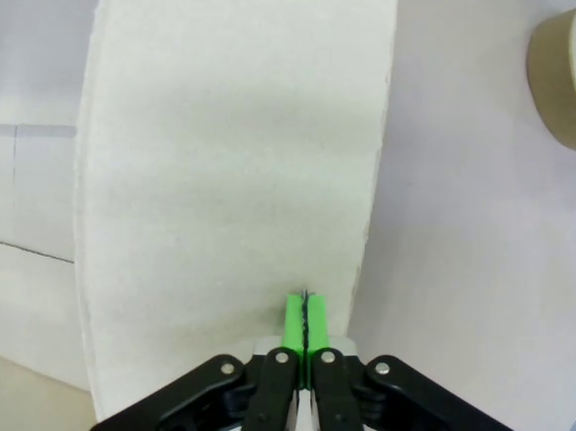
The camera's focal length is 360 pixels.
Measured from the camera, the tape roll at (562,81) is 166 millimeters away.
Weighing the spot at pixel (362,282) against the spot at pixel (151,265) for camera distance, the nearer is the spot at pixel (151,265).
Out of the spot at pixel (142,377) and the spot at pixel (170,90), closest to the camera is the spot at pixel (170,90).
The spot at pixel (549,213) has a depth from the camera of 220 millimeters.
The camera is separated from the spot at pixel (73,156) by 210 millimeters.
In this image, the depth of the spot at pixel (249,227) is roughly 123 millimeters.
